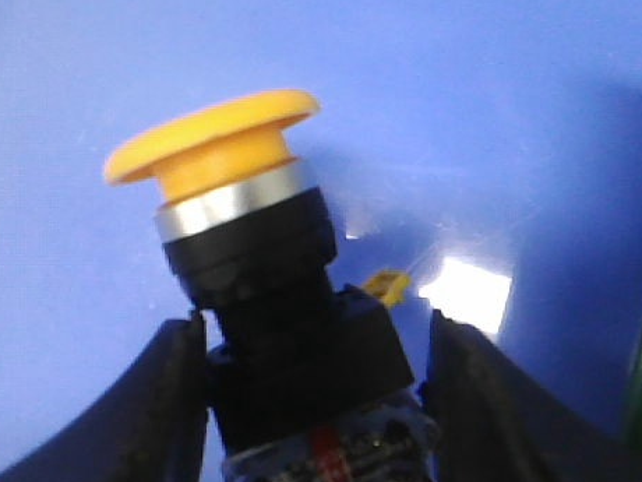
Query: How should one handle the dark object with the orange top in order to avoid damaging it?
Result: Grip it gently and keep it upright
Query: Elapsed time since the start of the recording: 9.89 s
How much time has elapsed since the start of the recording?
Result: The elapsed time since the start of the recording is 9.89 seconds.
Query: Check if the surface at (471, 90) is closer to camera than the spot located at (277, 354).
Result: No.
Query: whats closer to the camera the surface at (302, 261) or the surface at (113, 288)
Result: The surface at (302, 261).
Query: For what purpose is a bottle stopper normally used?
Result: Sealing an opened bottle
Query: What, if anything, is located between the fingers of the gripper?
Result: A black object with an orange top
